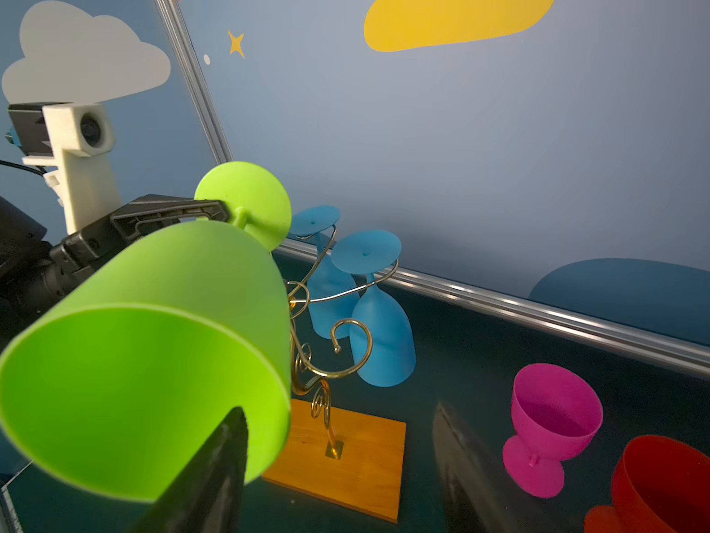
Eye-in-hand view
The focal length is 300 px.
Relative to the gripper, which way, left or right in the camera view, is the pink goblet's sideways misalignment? Right.
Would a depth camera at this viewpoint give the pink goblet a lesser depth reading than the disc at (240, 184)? No.
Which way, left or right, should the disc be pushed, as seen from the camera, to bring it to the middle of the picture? Right.
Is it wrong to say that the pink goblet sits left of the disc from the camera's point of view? Yes.
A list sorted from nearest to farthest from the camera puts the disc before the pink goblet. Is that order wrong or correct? Correct.
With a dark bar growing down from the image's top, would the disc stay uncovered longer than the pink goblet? No.
